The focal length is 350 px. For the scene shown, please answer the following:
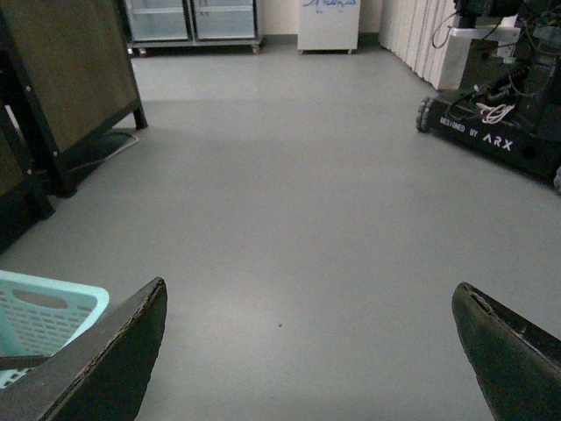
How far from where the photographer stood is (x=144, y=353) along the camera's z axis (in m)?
0.085

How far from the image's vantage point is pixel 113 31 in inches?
54.08

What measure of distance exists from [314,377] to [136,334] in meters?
0.591

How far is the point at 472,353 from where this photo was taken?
0.090m

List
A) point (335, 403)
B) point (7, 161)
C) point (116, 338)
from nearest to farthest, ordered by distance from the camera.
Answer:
point (116, 338) < point (335, 403) < point (7, 161)

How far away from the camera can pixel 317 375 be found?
0.606 meters

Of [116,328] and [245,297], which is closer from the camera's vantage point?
[116,328]

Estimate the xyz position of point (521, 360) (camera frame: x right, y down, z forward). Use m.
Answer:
(0.052, 0.032, 0.075)

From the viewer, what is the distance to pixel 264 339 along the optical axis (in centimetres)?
66.6

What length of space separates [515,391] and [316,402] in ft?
1.846

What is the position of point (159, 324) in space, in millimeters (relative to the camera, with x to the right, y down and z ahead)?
(-32, 29, 93)

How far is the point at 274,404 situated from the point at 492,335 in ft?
1.852

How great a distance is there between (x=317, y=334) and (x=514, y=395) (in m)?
0.628

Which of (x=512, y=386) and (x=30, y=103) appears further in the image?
(x=30, y=103)

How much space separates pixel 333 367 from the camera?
61.5cm

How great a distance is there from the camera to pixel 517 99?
1137 millimetres

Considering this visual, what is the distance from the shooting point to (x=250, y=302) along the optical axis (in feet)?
2.439

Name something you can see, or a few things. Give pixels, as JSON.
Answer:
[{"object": "basket", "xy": [53, 303]}]
